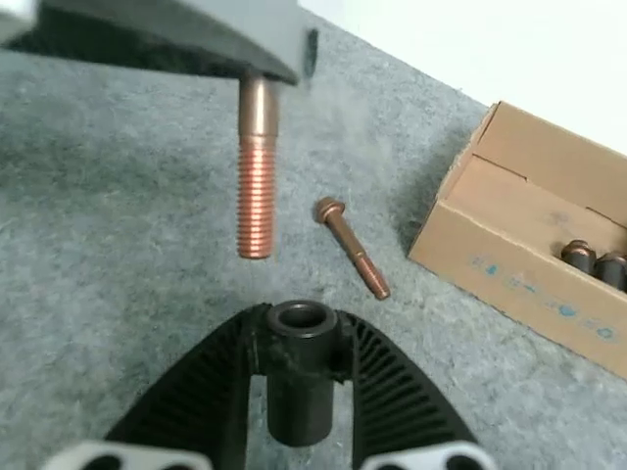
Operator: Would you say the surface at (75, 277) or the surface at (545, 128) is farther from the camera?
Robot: The surface at (545, 128), by depth.
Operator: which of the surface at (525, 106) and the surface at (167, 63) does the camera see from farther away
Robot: The surface at (525, 106) is more distant.
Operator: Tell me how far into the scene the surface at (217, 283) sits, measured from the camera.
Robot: 24.2 centimetres, roughly.
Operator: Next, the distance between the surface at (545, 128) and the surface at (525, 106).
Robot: About 10.8 centimetres apart.
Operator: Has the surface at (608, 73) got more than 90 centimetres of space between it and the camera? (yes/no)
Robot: no
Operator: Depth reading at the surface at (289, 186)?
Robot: Roughly 30.8 centimetres.
